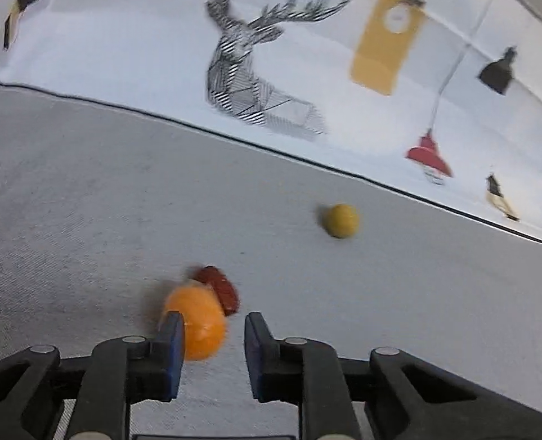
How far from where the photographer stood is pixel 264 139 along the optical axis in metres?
0.354

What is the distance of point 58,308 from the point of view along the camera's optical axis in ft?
0.664

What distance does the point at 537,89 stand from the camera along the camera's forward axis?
474 millimetres

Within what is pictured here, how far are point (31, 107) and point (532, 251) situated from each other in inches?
23.57

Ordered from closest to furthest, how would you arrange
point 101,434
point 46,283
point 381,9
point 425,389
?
point 101,434 < point 425,389 < point 46,283 < point 381,9

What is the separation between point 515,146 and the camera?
531mm

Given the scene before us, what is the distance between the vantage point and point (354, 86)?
431 millimetres

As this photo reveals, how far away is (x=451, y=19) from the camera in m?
0.407

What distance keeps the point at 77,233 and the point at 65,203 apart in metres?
0.022

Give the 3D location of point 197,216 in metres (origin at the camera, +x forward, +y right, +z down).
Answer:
(0.280, -0.049, -0.003)

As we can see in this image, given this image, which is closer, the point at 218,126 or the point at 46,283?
the point at 46,283

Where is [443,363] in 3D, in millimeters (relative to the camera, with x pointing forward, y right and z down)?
(317, 148, 119)

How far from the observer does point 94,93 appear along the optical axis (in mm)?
293

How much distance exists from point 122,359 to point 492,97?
1.780 ft

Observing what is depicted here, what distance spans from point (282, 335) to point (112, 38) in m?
0.284

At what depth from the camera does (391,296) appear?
0.328m

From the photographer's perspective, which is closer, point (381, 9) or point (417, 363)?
point (417, 363)

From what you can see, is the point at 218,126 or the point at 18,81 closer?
the point at 18,81

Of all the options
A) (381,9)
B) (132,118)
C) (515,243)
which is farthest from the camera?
(515,243)

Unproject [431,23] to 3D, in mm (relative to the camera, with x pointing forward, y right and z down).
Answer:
(410, 186, -217)

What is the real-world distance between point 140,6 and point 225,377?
31.7cm

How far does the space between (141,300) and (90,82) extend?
7.20 inches

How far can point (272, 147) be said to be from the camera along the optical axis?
1.163 ft
